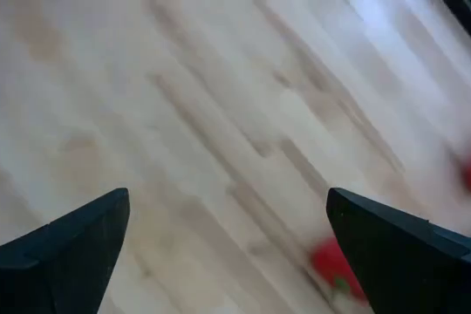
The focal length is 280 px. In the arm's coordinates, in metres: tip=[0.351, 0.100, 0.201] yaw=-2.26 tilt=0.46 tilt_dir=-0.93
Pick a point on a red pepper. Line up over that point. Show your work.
Red pepper: at (329, 262)
Where the gripper would land: (197, 190)
Gap right in the picture ≈ 0.145 m
Gap up in the picture ≈ -0.079 m
Picture right, in the arm's axes = (cos(yaw), sin(yaw)) = (cos(-2.26), sin(-2.26)) = (-0.636, -0.772)
Picture up, in the arm's axes = (-sin(yaw), cos(yaw)) = (0.772, -0.636)
Move = gap right · picture right + gap up · picture up = 0.145 · (-0.636, -0.772) + (-0.079) · (0.772, -0.636) = (-0.153, -0.062) m
Target = tip + move = (0.351, 0.100) + (-0.153, -0.062) = (0.198, 0.038) m
Length of the move = √((-0.153)² + (-0.062)²) = 0.165 m
Lined up already (within 0.02 m)? 0.165 ≥ 0.02, so no
